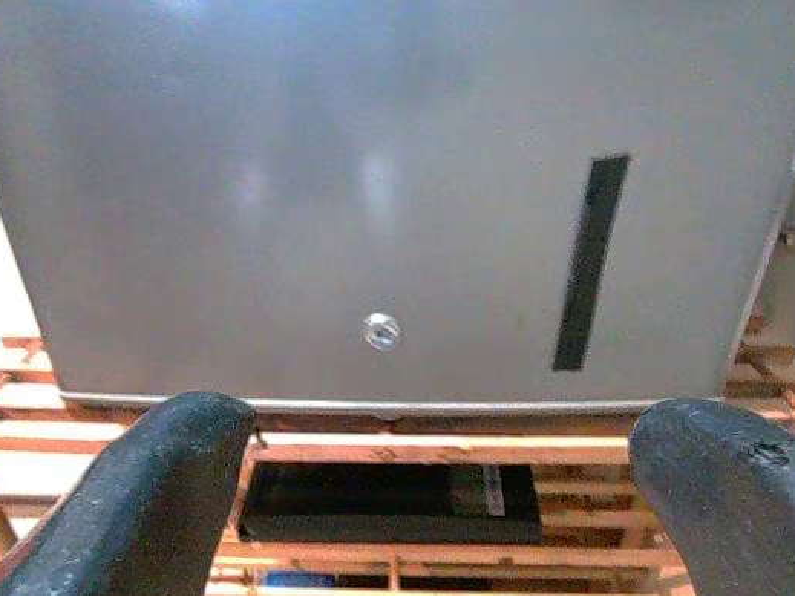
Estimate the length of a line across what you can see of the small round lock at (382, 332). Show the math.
Physical size ≈ 2.0 cm
Edges: (363, 323), (397, 340)
Apparent size = √((397 - 363)² + (340 - 323)²) = 38 px
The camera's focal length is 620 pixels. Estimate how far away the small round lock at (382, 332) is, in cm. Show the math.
Distance = focal length × physical size / apparent size = 620 × 2.0 / 38 = 32.6 cm
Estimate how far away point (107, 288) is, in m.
0.32
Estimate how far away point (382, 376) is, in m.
0.34
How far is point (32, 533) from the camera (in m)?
0.06
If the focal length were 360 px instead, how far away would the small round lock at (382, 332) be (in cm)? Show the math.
Distance = focal length × physical size / apparent size = 360 × 2.0 / 38 = 18.9 cm
